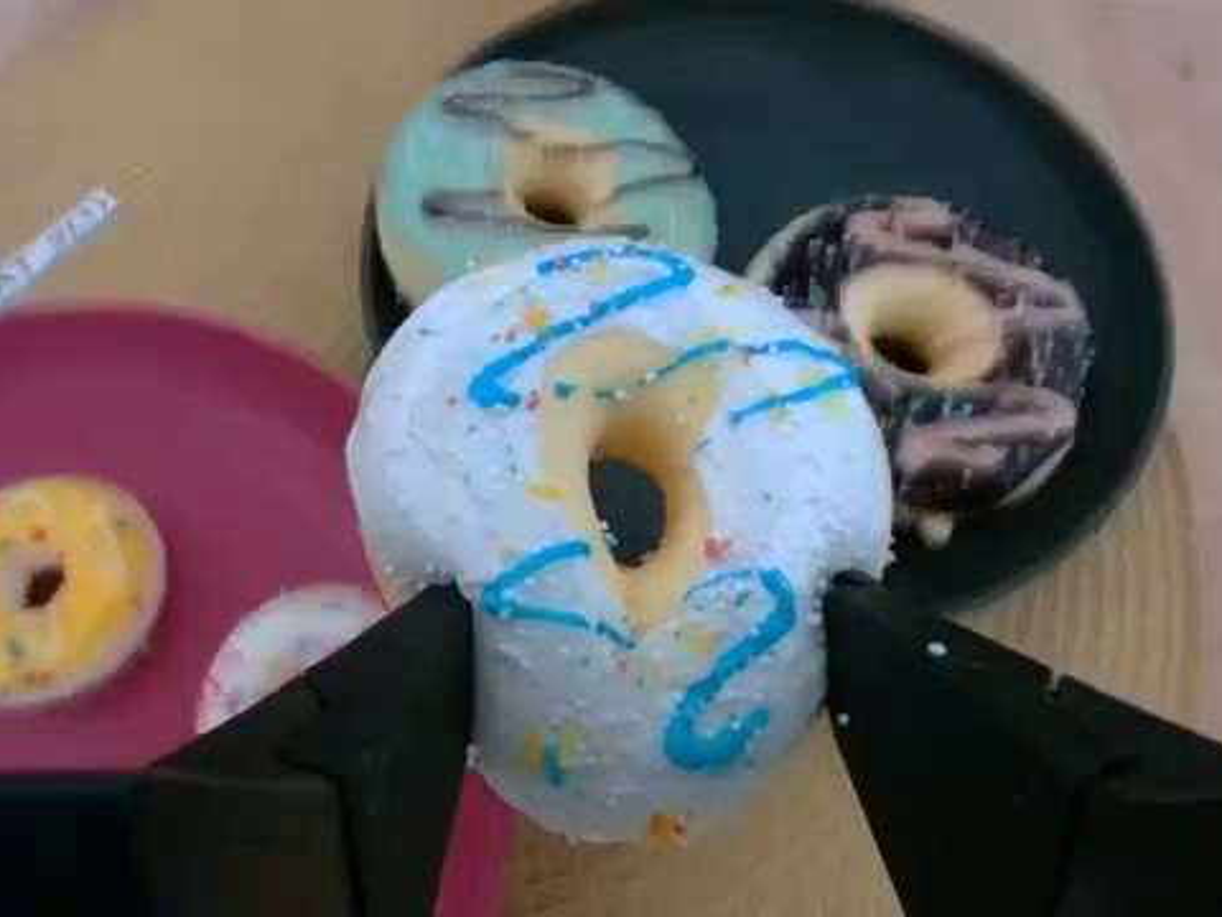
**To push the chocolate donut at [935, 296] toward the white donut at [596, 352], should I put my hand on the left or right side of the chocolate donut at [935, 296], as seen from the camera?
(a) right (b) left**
a

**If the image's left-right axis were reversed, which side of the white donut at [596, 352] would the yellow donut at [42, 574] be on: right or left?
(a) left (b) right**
b

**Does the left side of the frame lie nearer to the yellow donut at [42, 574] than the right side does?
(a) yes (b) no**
a

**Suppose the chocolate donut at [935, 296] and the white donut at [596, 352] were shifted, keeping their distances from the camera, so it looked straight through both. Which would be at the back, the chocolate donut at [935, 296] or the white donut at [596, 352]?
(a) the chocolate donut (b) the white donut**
a

